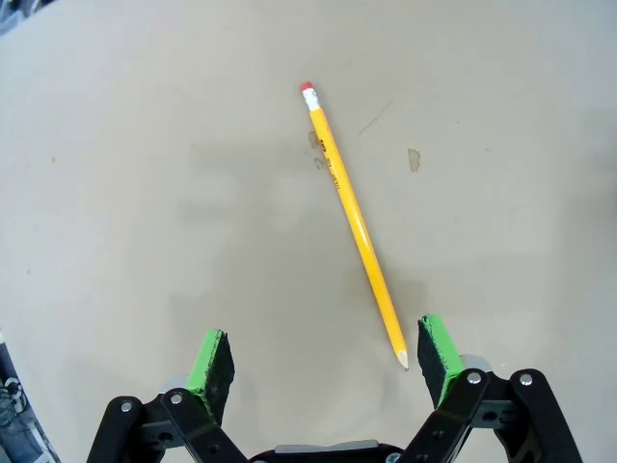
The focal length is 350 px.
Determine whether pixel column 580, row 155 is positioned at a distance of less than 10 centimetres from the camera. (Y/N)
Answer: N
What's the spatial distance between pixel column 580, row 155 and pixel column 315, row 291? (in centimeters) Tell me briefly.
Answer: I get 19.9 centimetres.
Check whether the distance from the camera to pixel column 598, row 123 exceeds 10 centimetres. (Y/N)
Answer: Y
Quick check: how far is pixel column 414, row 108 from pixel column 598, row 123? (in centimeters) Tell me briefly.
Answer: Around 14.3 centimetres.
